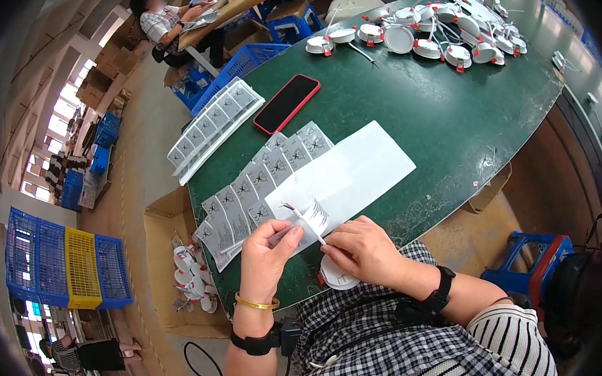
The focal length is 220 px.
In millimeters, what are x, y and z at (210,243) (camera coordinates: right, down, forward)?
(-198, 123, 430)

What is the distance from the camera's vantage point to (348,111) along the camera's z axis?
40.9 cm

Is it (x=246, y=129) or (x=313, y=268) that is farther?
(x=246, y=129)

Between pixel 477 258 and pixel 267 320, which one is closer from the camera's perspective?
pixel 267 320

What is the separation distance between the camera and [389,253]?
26.3 centimetres

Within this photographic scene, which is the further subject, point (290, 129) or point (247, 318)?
point (290, 129)

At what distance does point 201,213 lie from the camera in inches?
18.43

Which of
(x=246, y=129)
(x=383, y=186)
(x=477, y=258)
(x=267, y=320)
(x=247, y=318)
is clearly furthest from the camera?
(x=477, y=258)

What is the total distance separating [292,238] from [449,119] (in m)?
0.36

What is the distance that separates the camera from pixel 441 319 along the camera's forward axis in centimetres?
25.5

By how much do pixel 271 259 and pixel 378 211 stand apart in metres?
0.19

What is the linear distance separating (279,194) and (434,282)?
0.30 metres

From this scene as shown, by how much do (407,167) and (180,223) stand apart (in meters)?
0.80

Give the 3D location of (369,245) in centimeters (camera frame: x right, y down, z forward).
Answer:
(8.9, 7.4, 25.9)

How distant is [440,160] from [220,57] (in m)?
1.61

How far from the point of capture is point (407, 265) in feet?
0.86

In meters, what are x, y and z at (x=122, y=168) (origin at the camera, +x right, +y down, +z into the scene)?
(-2.467, -0.267, 2.187)

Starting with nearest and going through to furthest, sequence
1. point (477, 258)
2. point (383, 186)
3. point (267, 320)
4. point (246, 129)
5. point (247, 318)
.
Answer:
point (247, 318), point (267, 320), point (383, 186), point (246, 129), point (477, 258)

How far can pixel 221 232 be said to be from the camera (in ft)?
1.39

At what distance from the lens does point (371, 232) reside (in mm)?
275

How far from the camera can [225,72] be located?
4.126ft

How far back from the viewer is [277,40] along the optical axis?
1337mm

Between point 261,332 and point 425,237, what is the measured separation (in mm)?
973
